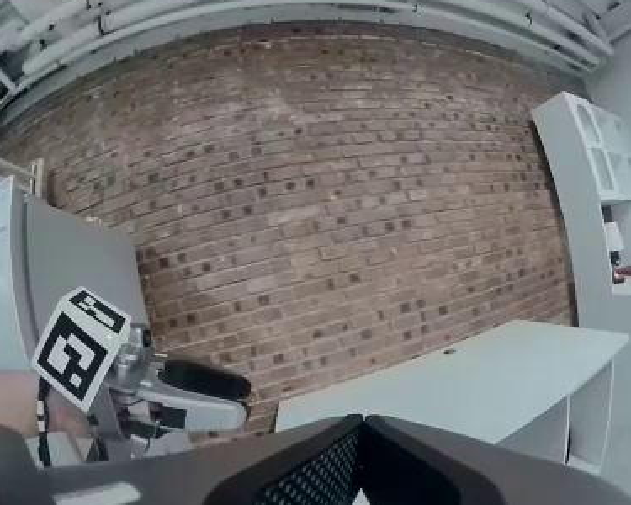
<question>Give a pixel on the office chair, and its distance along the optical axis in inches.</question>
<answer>not in view</answer>
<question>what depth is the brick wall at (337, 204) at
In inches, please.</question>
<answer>around 39.8 inches</answer>
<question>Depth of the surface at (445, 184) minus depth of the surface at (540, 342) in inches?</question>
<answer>around 15.2 inches</answer>
